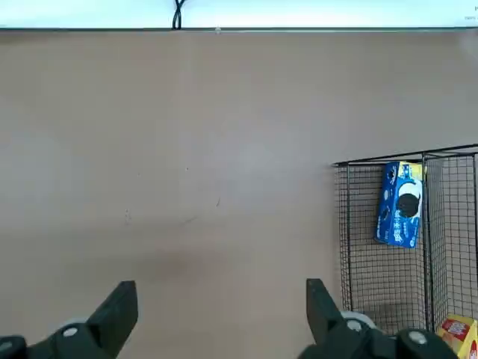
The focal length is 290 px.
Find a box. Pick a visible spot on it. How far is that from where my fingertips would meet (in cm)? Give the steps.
Where the fingertips would meet: at (224, 282), depth ≈ 15.6 cm
Box: at (400, 194), depth ≈ 59.1 cm
Forward = object depth - fingertip depth = 59.1 - 15.6 = 43.5 cm
Right of the fingertips ≈ 33.9 cm
Down from the fingertips ≈ -2.6 cm
Straight-line distance = sqrt(forward^2 + right^2 + down^2) = sqrt(43.5^2 + 33.9^2 + (-2.6)^2) = 55.2 cm
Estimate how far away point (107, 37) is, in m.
0.610
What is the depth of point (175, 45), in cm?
62.1
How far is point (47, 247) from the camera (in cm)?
59.3
